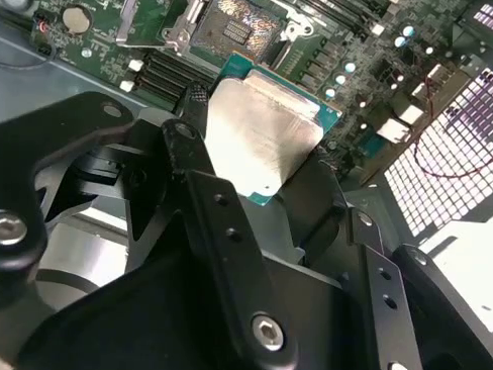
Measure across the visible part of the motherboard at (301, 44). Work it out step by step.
Physical size ≈ 32.9 cm
Edge pixels: (35, 44), (451, 44)
Size in the image = 451 - 35 = 416 px
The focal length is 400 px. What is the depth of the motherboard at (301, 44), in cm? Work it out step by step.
Distance from the camera = focal length * physical size / size in the image = 400 * 32.9 / 416 = 31.6 cm
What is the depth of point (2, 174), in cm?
7.0
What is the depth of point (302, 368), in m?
0.07
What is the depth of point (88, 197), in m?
0.10
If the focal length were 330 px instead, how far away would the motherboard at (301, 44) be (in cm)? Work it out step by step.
Distance from the camera = focal length * physical size / size in the image = 330 * 32.9 / 416 = 26.1 cm
